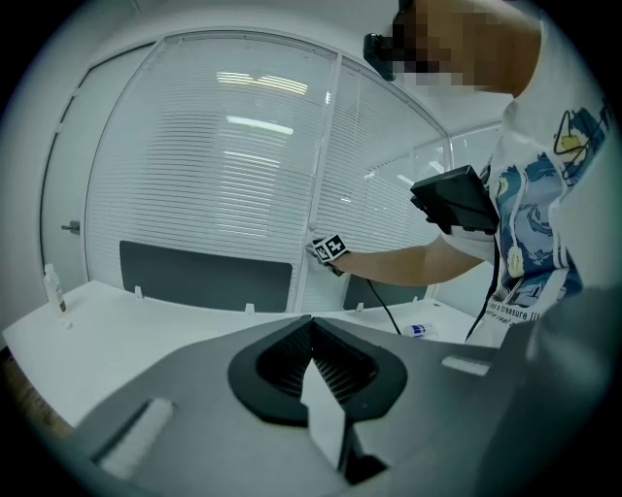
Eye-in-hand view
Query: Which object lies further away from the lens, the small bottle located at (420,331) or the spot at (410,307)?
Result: The spot at (410,307).
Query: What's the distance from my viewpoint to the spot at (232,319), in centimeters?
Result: The depth is 51.2 cm.
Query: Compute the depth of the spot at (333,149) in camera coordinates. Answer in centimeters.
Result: Maybe 64.7 cm.
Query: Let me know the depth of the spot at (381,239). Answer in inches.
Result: It's roughly 31.5 in from the lens.
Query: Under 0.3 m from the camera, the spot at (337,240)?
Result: no
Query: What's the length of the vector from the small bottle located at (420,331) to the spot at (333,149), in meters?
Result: 0.958 m or so.
